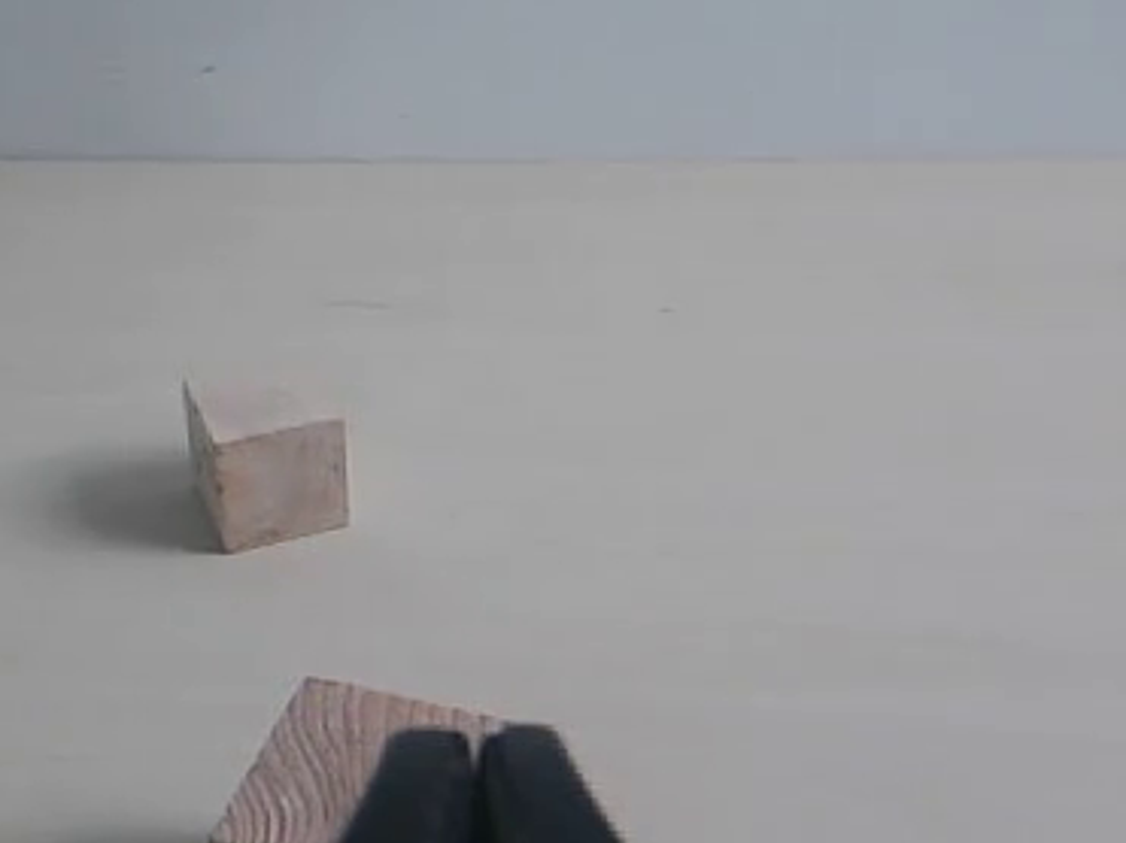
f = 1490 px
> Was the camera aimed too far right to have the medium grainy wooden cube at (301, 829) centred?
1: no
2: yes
2: yes
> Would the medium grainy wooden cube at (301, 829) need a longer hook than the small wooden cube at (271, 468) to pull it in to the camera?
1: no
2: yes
1: no
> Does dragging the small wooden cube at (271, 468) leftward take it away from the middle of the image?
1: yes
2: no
1: yes
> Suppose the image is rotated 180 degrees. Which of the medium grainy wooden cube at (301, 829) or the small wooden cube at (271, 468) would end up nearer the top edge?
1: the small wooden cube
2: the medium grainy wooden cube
2: the medium grainy wooden cube
